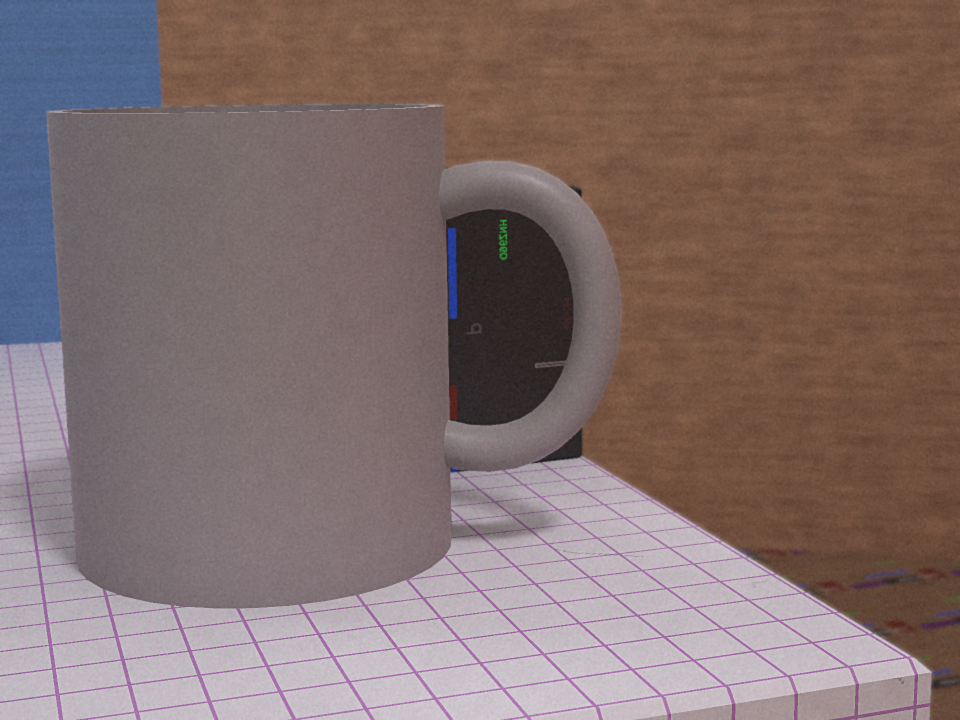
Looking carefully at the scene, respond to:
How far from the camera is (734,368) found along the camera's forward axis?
3138 mm

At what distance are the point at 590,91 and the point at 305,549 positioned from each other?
288.2cm

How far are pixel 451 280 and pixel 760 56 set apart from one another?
2761 millimetres

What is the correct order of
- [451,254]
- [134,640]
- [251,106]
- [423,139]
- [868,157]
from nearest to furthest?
[134,640]
[423,139]
[251,106]
[451,254]
[868,157]

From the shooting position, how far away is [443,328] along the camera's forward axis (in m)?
0.31

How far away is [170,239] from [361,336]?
0.04m

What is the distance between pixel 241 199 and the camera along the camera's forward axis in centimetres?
27.3

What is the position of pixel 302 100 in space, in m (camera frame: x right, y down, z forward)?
(-0.385, -0.562, 3.233)

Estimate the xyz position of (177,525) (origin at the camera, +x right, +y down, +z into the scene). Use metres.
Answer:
(-0.058, 0.032, 0.286)

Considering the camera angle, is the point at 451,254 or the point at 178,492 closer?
the point at 178,492

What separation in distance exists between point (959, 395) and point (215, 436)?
295.3 cm

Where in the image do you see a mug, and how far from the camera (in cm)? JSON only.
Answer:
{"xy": [284, 344], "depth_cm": 28.0}

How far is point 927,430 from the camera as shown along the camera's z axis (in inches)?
121.09

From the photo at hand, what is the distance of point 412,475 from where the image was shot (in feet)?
0.99

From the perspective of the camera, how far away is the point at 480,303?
0.38 meters

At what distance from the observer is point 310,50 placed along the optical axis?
3209 mm

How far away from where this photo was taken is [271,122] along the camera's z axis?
27.2cm
